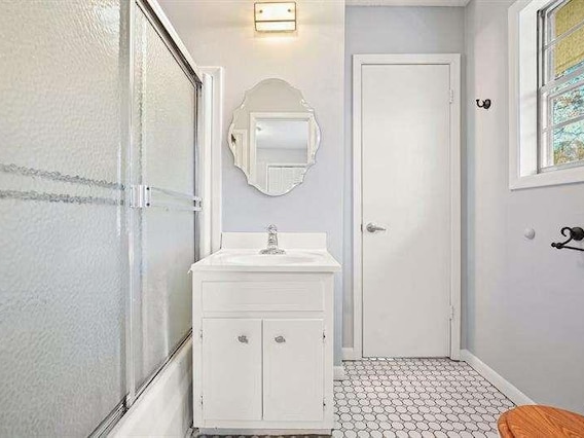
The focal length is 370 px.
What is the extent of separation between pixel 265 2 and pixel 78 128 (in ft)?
5.46

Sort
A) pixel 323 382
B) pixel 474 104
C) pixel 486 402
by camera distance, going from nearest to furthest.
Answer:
1. pixel 323 382
2. pixel 486 402
3. pixel 474 104

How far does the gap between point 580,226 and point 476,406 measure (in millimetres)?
1043

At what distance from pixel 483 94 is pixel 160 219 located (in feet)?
6.78

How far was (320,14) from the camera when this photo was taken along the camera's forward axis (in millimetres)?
2198

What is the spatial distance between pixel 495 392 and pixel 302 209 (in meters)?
1.49

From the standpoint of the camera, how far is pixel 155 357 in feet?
4.70

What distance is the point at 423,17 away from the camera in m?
2.62

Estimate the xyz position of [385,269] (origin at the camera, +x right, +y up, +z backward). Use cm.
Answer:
(65, -36, -263)

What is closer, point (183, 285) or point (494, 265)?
point (183, 285)

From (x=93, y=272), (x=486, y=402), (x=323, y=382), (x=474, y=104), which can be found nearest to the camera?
(x=93, y=272)

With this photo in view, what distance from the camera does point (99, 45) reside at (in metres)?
1.01

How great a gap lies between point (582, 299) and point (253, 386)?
1.39m

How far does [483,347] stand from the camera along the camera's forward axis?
7.69 feet

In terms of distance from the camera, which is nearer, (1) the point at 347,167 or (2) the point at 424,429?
(2) the point at 424,429

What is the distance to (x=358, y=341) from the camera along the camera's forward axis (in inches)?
103

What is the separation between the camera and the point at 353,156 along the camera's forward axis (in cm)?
263

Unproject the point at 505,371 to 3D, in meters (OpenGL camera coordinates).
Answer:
(1.18, -0.85, -2.09)

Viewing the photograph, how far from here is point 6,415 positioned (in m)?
0.70

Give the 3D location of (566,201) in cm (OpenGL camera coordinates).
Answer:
(117, 8, -162)

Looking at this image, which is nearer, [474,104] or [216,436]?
[216,436]

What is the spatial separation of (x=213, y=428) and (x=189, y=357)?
0.32 metres

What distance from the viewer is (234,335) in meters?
1.56
